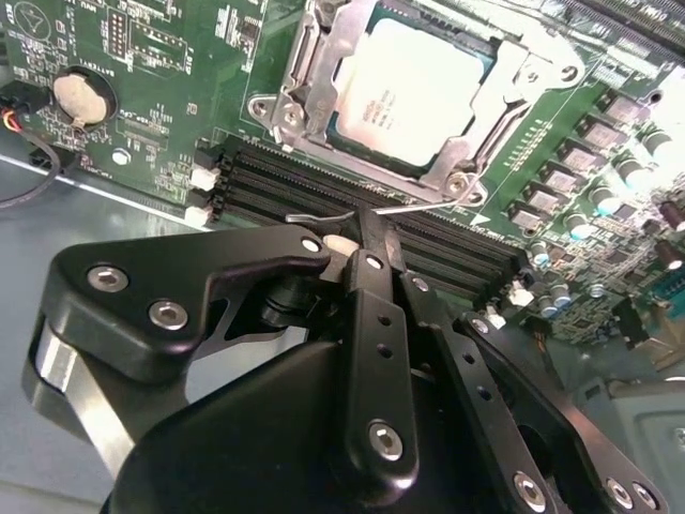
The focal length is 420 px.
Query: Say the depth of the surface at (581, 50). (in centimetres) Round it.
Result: 14 cm
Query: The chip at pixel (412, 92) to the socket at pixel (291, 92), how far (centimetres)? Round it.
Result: 4 cm
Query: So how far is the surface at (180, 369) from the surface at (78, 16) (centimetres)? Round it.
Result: 15 cm
